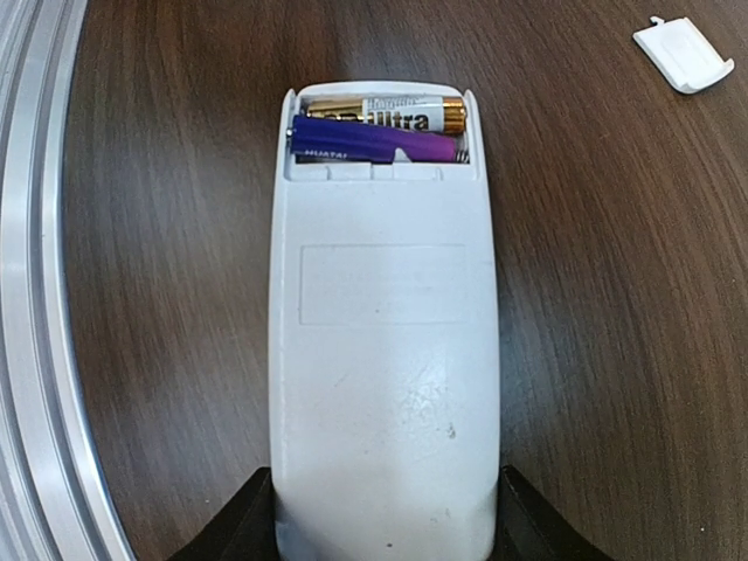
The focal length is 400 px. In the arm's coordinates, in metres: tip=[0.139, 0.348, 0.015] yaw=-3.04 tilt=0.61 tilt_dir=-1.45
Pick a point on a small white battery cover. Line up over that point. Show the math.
Small white battery cover: at (686, 59)
Where the gripper would land: (386, 490)
Error right in the image ≈ 0.133 m
Error up in the image ≈ 0.149 m
Image right, in the arm's axes = (cos(yaw), sin(yaw)) = (cos(-3.04), sin(-3.04)) = (-0.995, -0.101)
Image up, in the arm's axes = (-sin(yaw), cos(yaw)) = (0.101, -0.995)
Move = error right × image right + error up × image up = 0.133 × (-0.995, -0.101) + 0.149 × (0.101, -0.995) = (-0.117, -0.162) m
Target = tip + move = (0.139, 0.348) + (-0.117, -0.162) = (0.022, 0.186) m
Length of the move = √((-0.117)² + (-0.162)²) = 0.200 m
Lined up already (within 0.02 m)? 0.200 ≥ 0.02, so no
